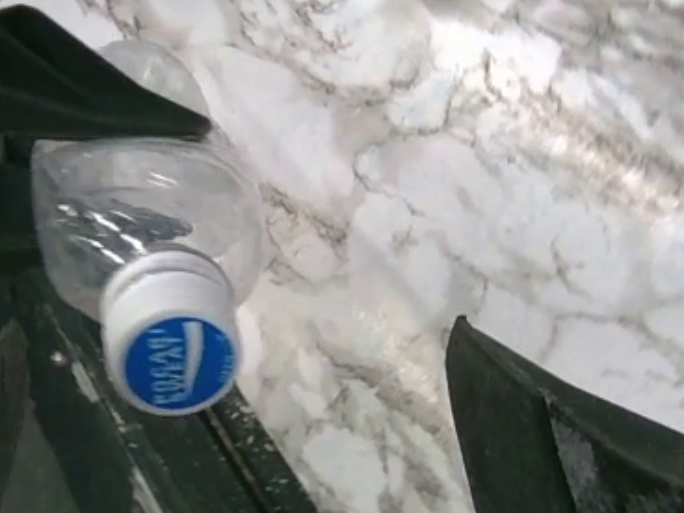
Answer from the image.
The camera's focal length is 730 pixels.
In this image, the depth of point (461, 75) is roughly 42.2 cm.
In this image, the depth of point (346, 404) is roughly 42.7 cm.
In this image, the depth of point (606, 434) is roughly 9.2 cm.
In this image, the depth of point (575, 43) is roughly 39.5 cm.
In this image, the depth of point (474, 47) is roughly 42.0 cm.
